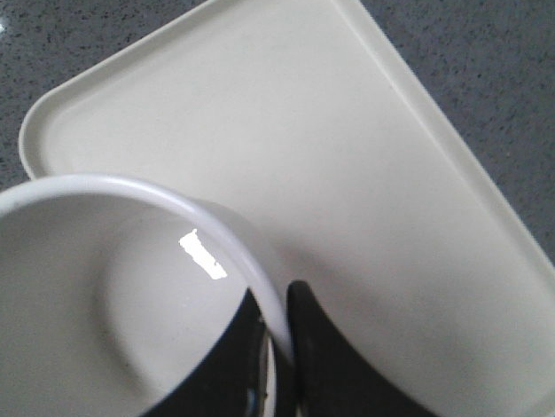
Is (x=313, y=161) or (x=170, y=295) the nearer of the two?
(x=170, y=295)

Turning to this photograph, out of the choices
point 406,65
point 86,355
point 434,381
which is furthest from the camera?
point 406,65

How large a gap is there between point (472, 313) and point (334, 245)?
85 mm

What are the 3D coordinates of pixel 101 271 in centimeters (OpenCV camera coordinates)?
(-6.3, 2.3, 15.8)

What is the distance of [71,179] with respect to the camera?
0.096m

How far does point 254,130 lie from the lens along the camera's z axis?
25.9cm

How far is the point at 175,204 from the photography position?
94 millimetres

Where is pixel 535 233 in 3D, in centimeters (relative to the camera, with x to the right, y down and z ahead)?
(14.9, 1.5, 25.3)

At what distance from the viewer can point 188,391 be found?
0.230 feet

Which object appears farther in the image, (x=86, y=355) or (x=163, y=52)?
(x=163, y=52)

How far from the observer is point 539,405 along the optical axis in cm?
23.5

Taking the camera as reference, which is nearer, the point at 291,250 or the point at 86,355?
the point at 86,355

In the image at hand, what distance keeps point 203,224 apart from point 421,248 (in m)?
0.186

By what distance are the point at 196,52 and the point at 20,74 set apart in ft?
0.349

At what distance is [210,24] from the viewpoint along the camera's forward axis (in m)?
0.268

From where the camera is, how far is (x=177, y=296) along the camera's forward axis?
16.7 centimetres

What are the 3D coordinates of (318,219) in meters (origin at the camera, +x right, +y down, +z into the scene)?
(0.024, 0.006, 0.252)

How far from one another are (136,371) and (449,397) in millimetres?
170

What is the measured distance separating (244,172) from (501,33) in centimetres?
18.5

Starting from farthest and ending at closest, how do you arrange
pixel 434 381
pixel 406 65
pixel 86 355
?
pixel 406 65 → pixel 434 381 → pixel 86 355

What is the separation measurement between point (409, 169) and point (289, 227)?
0.079 m

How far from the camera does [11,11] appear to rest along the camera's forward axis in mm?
270

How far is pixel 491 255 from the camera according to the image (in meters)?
0.250
